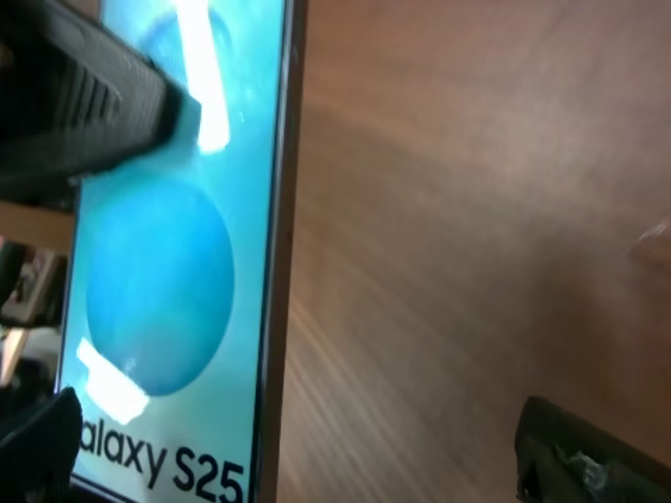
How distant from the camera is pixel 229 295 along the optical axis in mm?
90

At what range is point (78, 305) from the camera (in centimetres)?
11.2

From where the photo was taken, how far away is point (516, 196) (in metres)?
0.23

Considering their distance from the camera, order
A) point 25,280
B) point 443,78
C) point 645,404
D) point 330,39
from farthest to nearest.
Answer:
point 25,280, point 330,39, point 443,78, point 645,404

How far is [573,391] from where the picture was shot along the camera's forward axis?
0.19 m

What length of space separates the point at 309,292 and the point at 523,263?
15.6 cm

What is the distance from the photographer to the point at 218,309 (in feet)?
0.30

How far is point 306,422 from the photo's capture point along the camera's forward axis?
29.9 cm

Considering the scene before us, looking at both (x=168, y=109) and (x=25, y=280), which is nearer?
(x=168, y=109)

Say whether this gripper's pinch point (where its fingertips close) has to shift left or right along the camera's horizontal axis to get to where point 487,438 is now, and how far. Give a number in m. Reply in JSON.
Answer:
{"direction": "right", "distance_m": 0.077}

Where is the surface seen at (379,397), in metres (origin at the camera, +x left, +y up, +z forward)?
(-0.025, -0.084, 0.262)

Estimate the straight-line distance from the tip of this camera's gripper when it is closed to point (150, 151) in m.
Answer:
0.07

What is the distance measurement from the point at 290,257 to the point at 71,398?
0.174ft

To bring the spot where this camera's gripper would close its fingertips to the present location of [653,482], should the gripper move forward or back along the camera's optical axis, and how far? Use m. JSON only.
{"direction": "back", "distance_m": 0.030}

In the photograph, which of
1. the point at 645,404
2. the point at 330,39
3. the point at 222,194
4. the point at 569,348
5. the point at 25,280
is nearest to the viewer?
the point at 222,194

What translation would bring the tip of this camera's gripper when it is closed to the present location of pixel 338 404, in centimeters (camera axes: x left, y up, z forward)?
(-1.0, -6.1, 18.8)

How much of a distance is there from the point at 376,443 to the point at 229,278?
7.79 inches

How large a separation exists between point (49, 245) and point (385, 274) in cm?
66.4

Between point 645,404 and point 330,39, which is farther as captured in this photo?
point 330,39

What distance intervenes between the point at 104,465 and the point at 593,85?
0.25 m

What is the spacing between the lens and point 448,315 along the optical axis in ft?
0.80

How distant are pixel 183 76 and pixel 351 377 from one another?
21.9cm

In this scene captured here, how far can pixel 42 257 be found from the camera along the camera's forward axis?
1.57 meters

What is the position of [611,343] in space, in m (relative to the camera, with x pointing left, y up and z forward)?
(-0.109, -0.036, 0.188)

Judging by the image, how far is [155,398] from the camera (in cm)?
9.5

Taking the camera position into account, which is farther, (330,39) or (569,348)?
(330,39)

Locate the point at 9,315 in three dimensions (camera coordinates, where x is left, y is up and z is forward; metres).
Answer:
(1.072, -0.209, 1.397)
